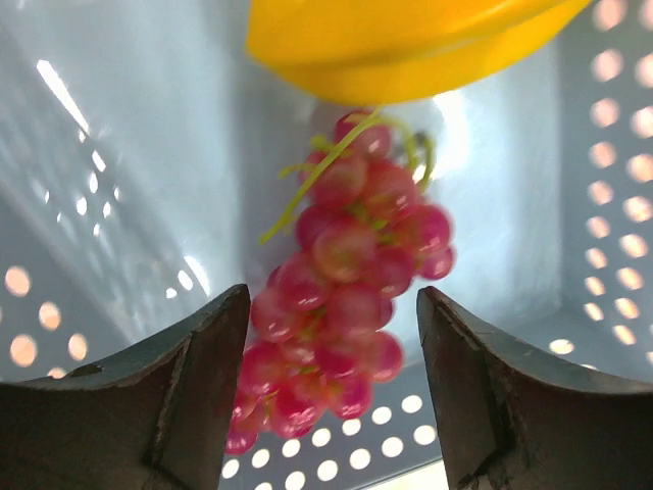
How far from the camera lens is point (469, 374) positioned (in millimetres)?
93

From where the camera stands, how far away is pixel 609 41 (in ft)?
0.38

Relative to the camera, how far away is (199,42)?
0.386 feet

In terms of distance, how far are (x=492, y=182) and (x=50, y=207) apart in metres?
0.16

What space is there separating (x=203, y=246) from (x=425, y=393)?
11.5 centimetres

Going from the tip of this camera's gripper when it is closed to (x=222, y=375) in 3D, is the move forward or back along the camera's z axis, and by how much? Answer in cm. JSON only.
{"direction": "back", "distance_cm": 3.3}

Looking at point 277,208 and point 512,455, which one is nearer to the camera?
point 512,455

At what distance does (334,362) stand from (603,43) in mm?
130

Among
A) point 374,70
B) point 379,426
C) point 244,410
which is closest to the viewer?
point 374,70

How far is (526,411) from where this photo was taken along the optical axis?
66 millimetres

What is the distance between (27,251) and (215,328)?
0.07m

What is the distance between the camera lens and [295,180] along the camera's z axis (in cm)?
14.3

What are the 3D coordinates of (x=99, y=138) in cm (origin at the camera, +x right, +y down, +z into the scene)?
(-7.4, -3.4, 12.6)

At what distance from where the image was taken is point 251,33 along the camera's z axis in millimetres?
93

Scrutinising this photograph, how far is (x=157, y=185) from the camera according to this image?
0.447 ft

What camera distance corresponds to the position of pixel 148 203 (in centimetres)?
13.9

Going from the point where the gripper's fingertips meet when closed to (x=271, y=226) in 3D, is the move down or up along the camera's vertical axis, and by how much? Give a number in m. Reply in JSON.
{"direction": "up", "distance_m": 0.026}

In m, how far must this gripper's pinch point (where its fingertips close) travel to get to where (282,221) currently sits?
0.03

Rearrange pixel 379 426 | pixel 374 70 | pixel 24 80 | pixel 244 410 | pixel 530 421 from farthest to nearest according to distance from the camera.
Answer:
pixel 379 426 > pixel 244 410 > pixel 24 80 > pixel 374 70 > pixel 530 421

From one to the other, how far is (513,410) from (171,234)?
123 millimetres

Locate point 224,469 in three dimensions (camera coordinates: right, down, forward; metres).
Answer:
(-0.048, 0.099, 0.176)

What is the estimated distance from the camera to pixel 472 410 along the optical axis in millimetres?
91

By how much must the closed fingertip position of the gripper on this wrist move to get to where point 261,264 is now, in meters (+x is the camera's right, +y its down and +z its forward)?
(-0.029, -0.012, 0.008)

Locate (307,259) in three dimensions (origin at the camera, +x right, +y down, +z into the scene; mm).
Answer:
(-8, 5, 133)

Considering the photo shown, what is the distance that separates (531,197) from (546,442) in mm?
123

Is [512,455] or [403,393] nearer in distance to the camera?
[512,455]

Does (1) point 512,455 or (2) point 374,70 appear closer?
(1) point 512,455
